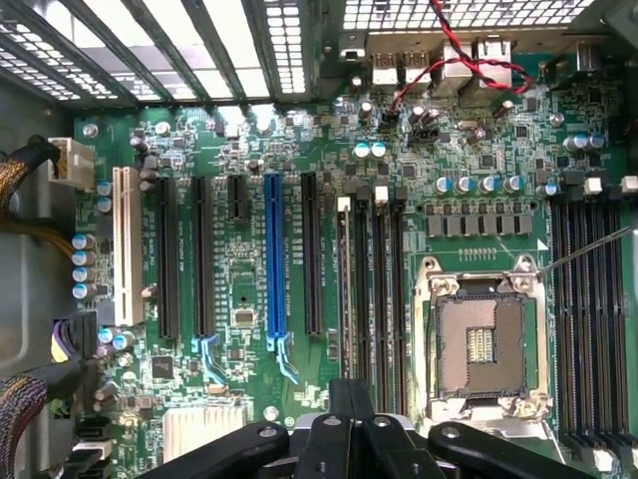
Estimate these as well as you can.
1. What distance is the spot at pixel [537, 436] from the camera at, in cm?
Roughly 21.4 cm.
2. the spot at pixel [263, 305] or the spot at pixel [51, 161] nearer to camera
The spot at pixel [51, 161].
3. Which is farther away in this picture, the spot at pixel [16, 228] or the spot at pixel [541, 349]?
The spot at pixel [541, 349].
4. Estimate the camera's range to the spot at pixel [453, 122]. Measure in cm.
Roughly 22.8 cm.
5. How much distance lies between the square silver-framed processor socket @ [483, 339] and the spot at pixel [263, 305], point to point, in cm?
Roughly 12.9 cm.
6. how about the square silver-framed processor socket @ [483, 339], is it farther than 40 cm from the camera
Yes or no?
No.
7. Along the viewing direction, how far away is the spot at pixel [69, 259], in cm?
Roughly 22.4 cm.
